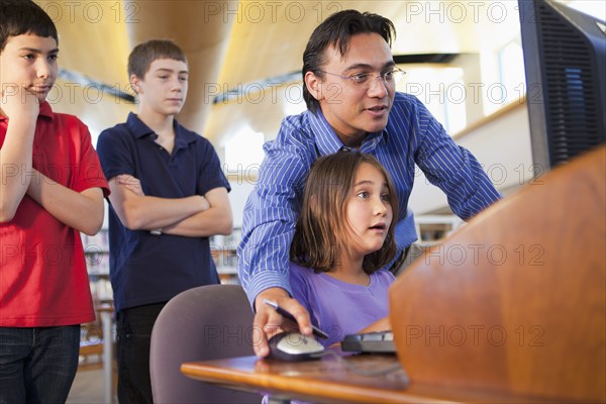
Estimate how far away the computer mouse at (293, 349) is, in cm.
65.7
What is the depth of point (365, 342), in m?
0.679
